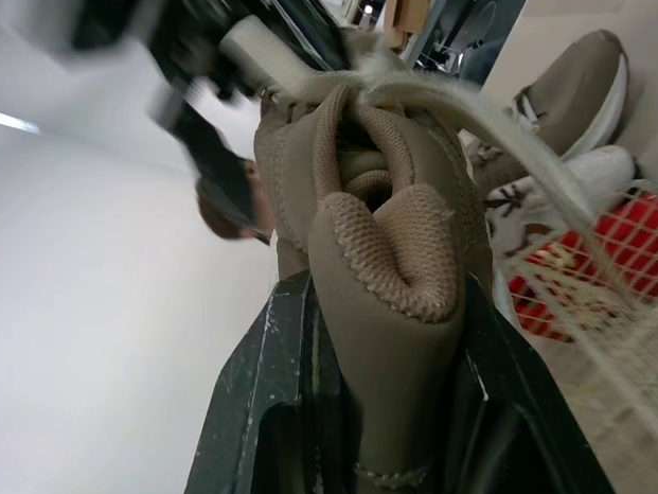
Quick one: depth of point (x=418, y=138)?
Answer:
Its depth is about 8.2 centimetres.
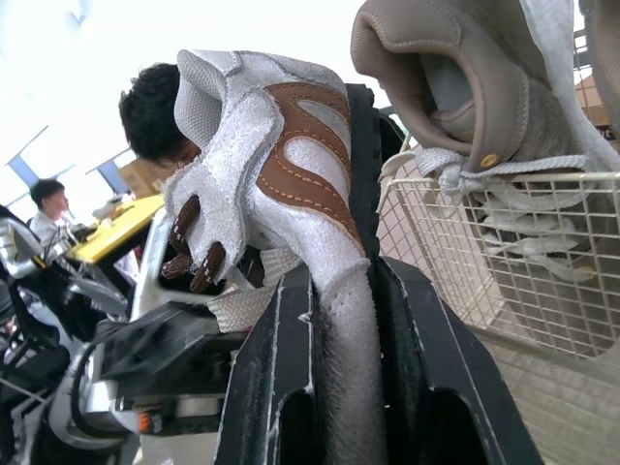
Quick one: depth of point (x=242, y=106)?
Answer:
Its depth is about 11.0 centimetres.
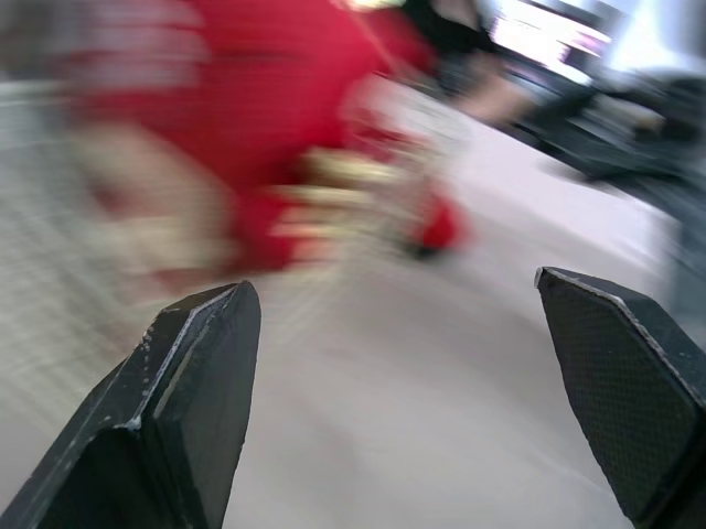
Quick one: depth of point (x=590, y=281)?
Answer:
Its depth is about 8.5 centimetres.
